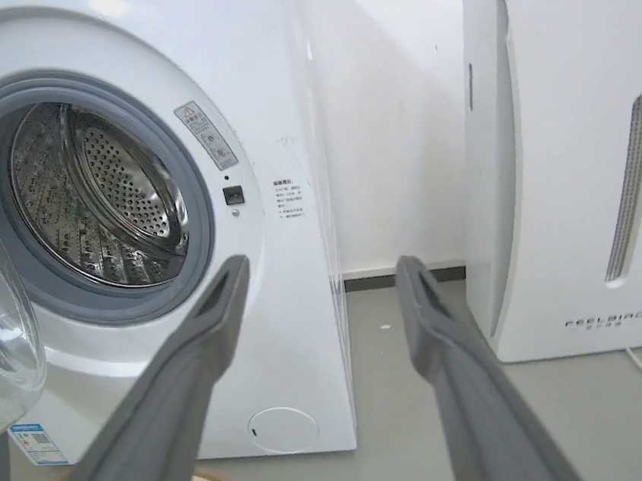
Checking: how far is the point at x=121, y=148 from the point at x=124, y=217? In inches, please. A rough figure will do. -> About 6 inches
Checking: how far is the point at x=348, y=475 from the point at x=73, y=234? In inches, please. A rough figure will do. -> About 25 inches
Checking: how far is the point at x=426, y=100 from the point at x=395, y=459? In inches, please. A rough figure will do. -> About 29 inches
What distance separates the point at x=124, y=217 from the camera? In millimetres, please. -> About 780 millimetres
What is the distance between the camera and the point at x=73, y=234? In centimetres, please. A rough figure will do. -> About 64 centimetres
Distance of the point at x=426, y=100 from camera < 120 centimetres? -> Yes
